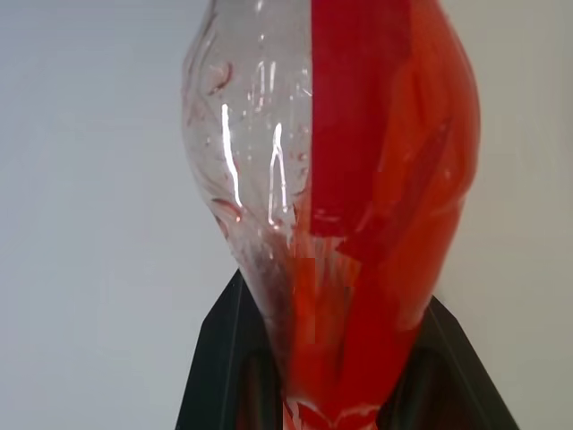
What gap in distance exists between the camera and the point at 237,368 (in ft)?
0.189

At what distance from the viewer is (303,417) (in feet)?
0.215

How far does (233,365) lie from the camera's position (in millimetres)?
58

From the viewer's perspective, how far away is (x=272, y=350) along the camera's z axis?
6.5 cm

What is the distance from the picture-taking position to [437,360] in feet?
0.207

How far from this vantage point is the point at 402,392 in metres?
0.065

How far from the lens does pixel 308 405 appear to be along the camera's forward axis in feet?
0.210

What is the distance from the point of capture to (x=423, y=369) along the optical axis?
0.064 metres

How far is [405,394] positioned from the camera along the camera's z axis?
0.065 meters
